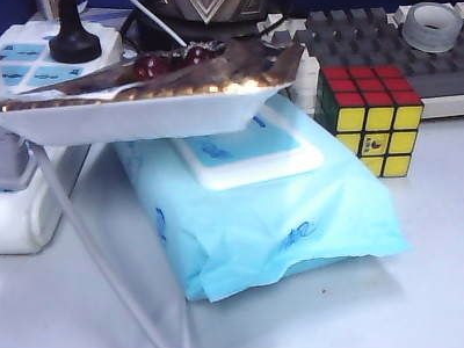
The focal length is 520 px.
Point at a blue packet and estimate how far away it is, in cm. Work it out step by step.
Position in the image: (265, 208)
Endpoints: (156, 231), (363, 163)
Size in the image = √((363 − 156)² + (231 − 163)²) = 218 px
True size ≈ 11.4 cm
Distance from the camera = focal length × true size ÷ size in the image = 520 × 11.4 ÷ 218 = 27.2 cm
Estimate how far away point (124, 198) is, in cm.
32.7
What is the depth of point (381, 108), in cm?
32.5
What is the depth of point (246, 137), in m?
0.296
